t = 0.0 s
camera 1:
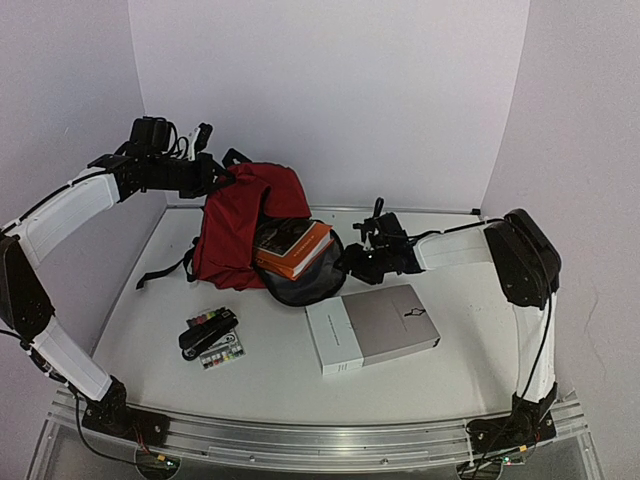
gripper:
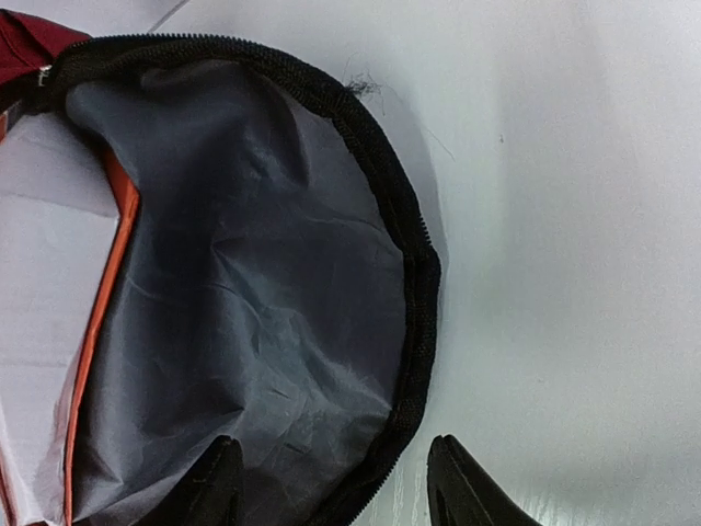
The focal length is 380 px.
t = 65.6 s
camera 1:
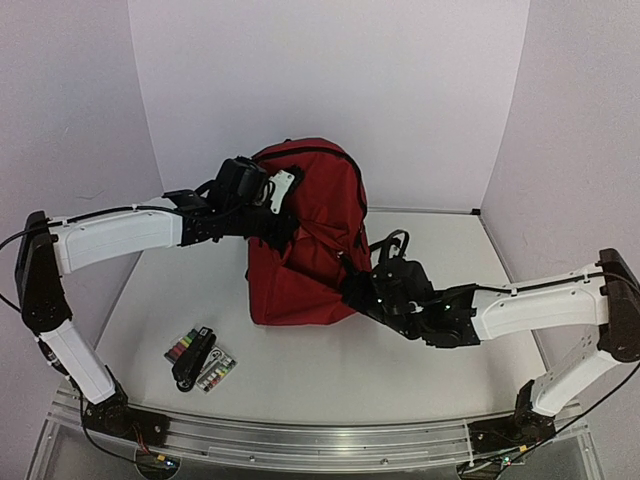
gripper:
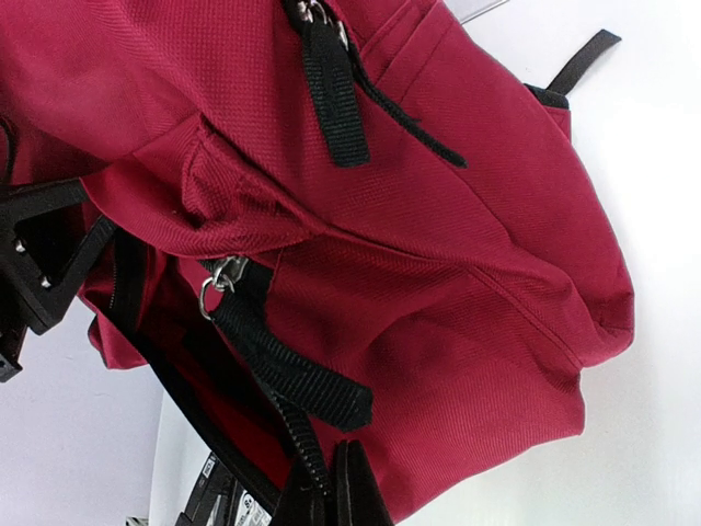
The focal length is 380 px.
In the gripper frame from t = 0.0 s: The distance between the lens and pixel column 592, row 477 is 8.8 centimetres.
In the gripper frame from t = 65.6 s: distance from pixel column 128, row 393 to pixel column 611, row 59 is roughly 81.7 centimetres
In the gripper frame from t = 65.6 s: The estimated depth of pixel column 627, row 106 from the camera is 23.0 centimetres.
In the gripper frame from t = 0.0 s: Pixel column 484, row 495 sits 6.3 centimetres from the camera.
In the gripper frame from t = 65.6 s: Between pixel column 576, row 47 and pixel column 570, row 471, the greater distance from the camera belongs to pixel column 576, row 47.
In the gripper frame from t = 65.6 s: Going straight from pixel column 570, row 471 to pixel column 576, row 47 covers 36.9 centimetres.
